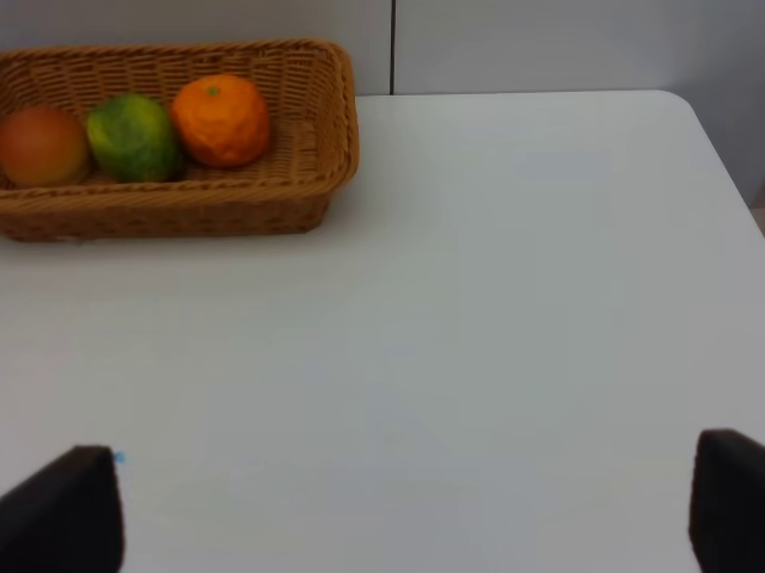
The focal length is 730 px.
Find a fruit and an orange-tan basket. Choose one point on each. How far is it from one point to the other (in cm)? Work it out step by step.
Fruit: pixel (219, 110), depth ≈ 53.6 cm
Orange-tan basket: pixel (280, 193), depth ≈ 47.4 cm
Offset in the image plane ≈ 8.7 cm
Depth offset = 53.6 − 47.4 = 6.2 cm
Total distance = √(offset in the image plane² + depth offset²) = √(8.7² + 6.2²) = 10.7 cm
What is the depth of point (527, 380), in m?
0.450
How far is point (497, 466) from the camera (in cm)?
41.1
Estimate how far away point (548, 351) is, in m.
0.465
